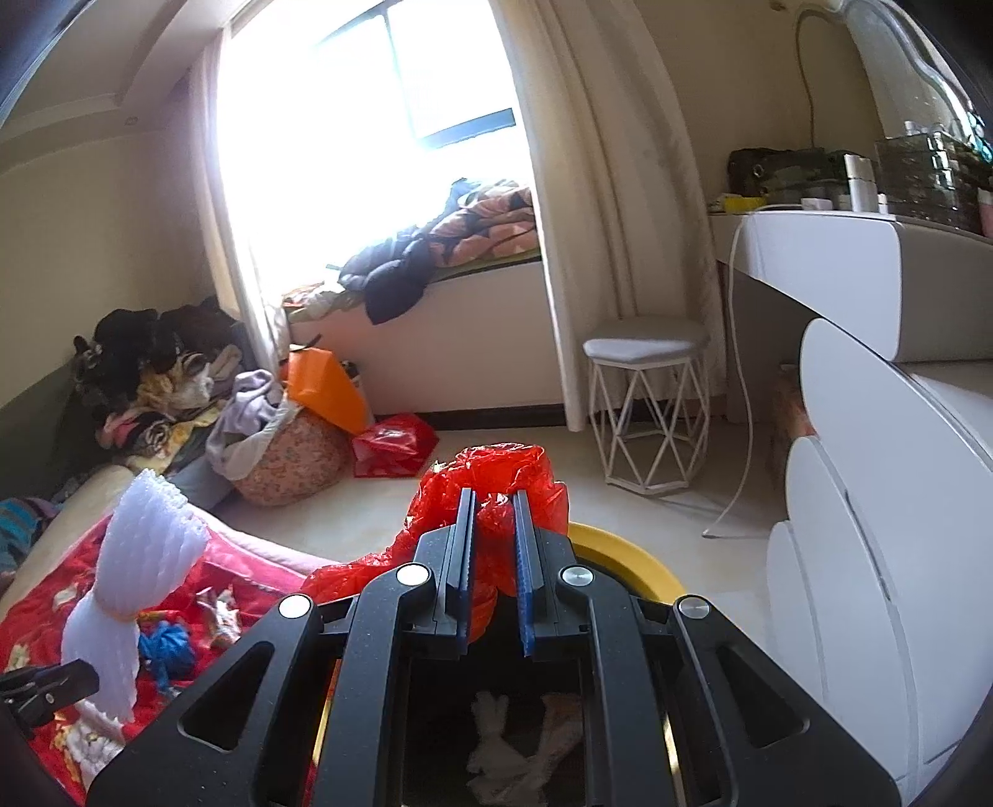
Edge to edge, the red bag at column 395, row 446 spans 0.35 metres.
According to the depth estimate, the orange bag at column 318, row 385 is 1.39 metres from the camera.
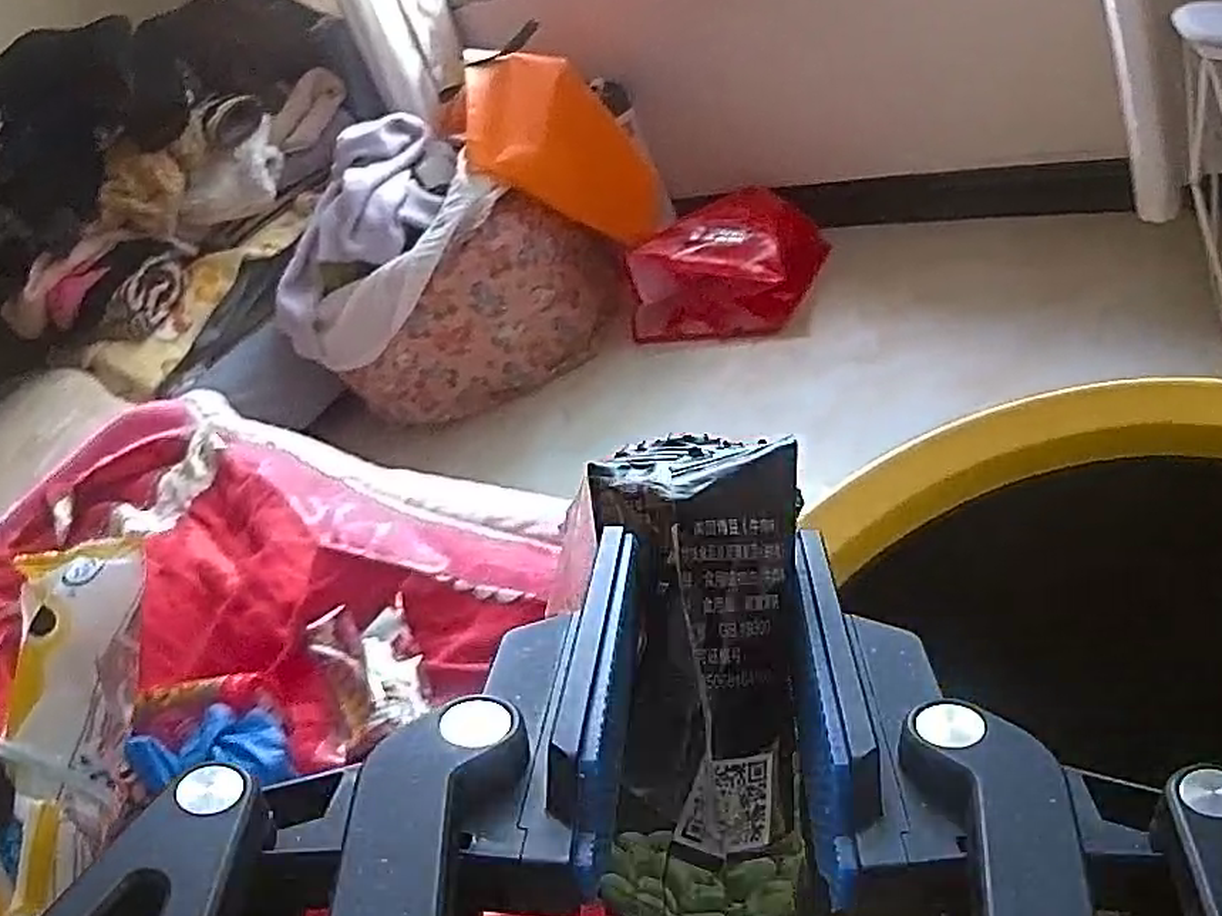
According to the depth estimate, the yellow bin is 0.28 metres from the camera.
